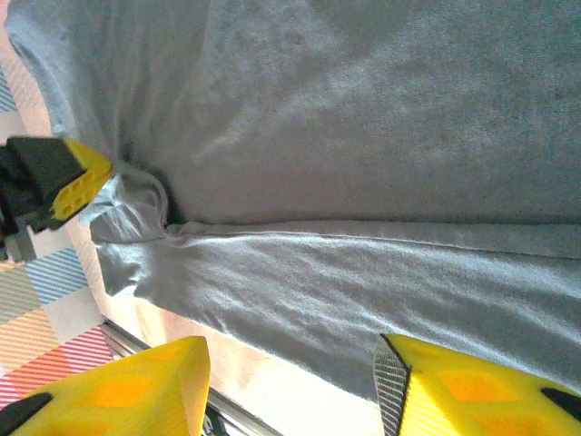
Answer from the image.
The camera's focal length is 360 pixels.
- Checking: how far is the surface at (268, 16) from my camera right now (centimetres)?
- 18.5 centimetres
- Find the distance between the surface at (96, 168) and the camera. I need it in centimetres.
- 29.0 centimetres
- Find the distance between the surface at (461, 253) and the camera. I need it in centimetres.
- 15.9 centimetres
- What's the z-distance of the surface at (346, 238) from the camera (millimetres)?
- 201 millimetres
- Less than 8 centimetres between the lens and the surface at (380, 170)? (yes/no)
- no
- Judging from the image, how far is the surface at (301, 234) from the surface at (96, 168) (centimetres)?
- 18.5 centimetres
